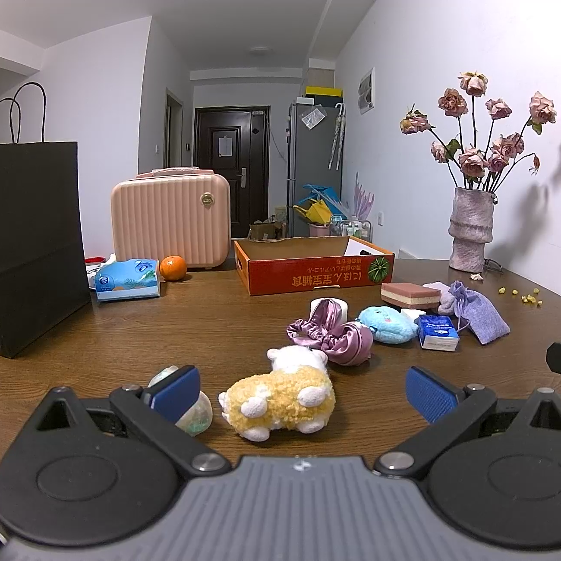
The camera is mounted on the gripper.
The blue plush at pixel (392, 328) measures 3.2 inches across.
